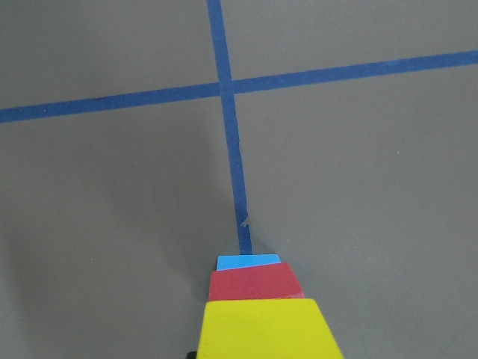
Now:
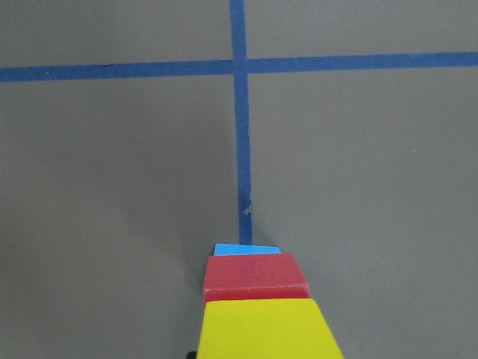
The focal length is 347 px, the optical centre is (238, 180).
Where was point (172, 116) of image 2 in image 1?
[166, 140]
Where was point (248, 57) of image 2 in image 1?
[233, 78]
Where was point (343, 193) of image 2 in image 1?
[334, 198]
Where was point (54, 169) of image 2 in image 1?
[59, 200]
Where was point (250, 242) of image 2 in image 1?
[250, 252]
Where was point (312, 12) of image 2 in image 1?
[290, 30]
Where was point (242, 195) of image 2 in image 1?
[239, 209]
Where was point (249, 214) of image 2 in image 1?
[247, 226]
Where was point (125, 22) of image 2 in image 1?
[114, 55]
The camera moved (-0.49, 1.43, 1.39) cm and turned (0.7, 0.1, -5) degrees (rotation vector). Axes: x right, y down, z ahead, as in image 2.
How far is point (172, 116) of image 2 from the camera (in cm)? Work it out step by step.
Same point in image 1: (166, 140)
Lens distortion: small
With the camera's turn undone = (166, 140) rotated by (-0.7, -0.1, 5) degrees = (169, 138)
Disparity in y = 138 - 116 = 22 px
Pixels from centre = 138 - 180 = -42 px
Depth = (focal length * move down - pixels from centre * move ahead) / disparity = (347 * 1.43 - (-42) * 1.39) / 22 = (496.21 - (-58.38)) / 22 = 554.59 / 22 = 25.2 cm
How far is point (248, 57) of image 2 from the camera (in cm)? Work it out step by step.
Same point in image 1: (233, 78)
Lens distortion: small
With the camera's turn undone = (233, 78) rotated by (-0.7, -0.1, 5) degrees = (241, 83)
Disparity in y = 83 - 57 = 26 px
Pixels from centre = 83 - 180 = -97 px
Depth = (focal length * move down - pixels from centre * move ahead) / disparity = (347 * 1.43 - (-97) * 1.39) / 26 = (496.21 - (-134.83)) / 26 = 631.04 / 26 = 24.3 cm
